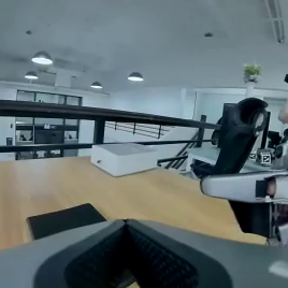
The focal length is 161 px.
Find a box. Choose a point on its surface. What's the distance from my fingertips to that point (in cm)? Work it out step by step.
Where the fingertips would meet: at (133, 216), depth: about 11.0 cm
Box: at (124, 157), depth: about 62.1 cm
Ahead = object depth - fingertip depth = 62.1 - 11.0 = 51.1 cm
Right of the fingertips: about -0.2 cm
Down from the fingertips: about 0.8 cm
Straight-line distance = sqrt(ahead^2 + right^2 + down^2) = sqrt(51.1^2 + (-0.2)^2 + 0.8^2) = 51.1 cm
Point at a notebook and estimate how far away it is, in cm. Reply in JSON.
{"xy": [64, 220], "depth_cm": 30.6}
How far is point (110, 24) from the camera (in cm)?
380.3
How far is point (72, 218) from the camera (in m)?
0.318
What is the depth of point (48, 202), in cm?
38.6
